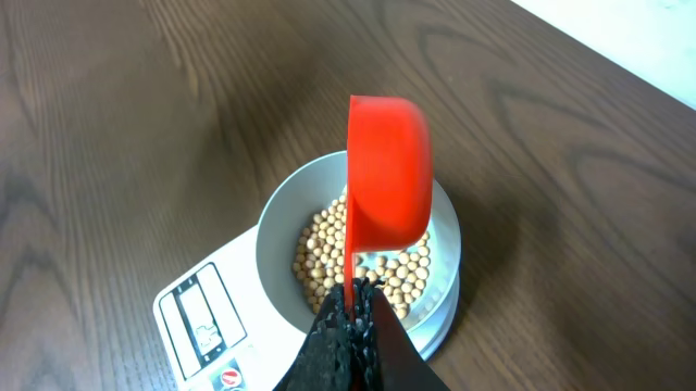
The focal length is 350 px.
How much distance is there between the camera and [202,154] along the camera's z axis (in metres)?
0.363

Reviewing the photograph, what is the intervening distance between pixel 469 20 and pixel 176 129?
34.7 centimetres

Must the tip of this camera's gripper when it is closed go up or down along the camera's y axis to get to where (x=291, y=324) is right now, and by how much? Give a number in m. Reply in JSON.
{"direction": "down", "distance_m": 0.035}

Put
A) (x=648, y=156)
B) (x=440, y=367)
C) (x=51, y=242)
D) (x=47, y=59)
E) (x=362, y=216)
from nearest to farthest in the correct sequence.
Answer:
(x=362, y=216) < (x=440, y=367) < (x=648, y=156) < (x=51, y=242) < (x=47, y=59)

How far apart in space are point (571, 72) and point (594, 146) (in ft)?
0.284

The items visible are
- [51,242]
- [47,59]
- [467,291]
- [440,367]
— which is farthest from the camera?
[47,59]

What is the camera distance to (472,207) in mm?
293

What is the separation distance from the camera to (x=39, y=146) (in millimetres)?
406

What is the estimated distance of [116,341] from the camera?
28.7 cm

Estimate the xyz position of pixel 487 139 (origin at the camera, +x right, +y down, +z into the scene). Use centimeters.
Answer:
(13.0, -5.0, 32.1)

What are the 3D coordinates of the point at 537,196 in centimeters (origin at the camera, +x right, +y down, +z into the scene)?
(15.9, 0.2, 29.0)

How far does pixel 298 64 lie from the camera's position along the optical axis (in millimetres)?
401

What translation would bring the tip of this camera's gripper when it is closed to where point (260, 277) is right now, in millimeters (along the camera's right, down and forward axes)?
(-48, 14, 109)

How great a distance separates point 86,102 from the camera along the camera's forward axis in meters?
0.428

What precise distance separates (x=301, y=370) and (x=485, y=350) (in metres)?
0.225

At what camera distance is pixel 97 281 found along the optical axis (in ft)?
1.032

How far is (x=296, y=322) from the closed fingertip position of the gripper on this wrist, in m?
0.111

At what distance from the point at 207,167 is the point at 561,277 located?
325mm

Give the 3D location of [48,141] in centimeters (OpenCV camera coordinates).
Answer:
(-34.5, -6.1, 40.7)

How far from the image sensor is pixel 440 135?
0.330m

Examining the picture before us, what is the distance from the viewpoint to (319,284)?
0.772 feet

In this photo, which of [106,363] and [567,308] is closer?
[567,308]

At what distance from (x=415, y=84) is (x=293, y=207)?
0.205 metres

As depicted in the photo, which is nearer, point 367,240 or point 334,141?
point 367,240

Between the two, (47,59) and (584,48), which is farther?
(47,59)

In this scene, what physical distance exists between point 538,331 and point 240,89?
36.5cm

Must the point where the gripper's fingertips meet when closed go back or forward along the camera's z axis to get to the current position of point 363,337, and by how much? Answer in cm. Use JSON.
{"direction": "back", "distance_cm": 2.2}
